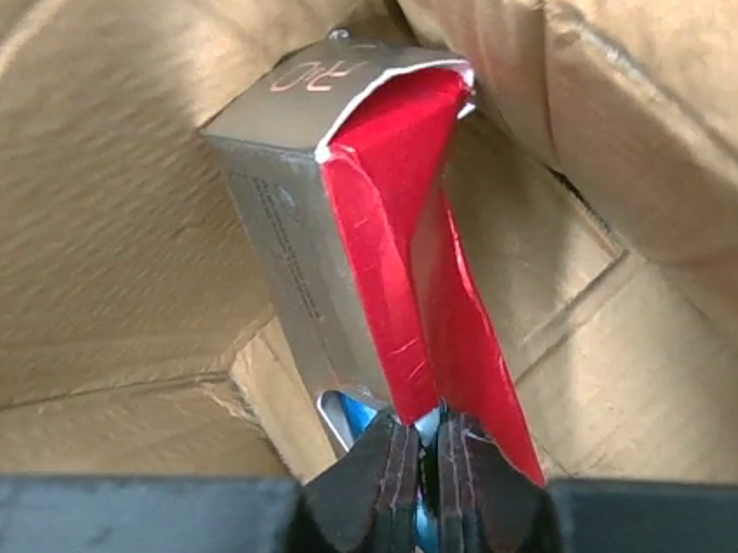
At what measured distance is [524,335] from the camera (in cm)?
25.5

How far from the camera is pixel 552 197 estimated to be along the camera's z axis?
24.5 centimetres

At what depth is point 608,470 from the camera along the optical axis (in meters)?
0.26

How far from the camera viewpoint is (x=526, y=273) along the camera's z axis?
25.1cm

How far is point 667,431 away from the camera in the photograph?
25.2 cm

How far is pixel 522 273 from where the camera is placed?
0.25 metres

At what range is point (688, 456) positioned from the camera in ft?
0.83
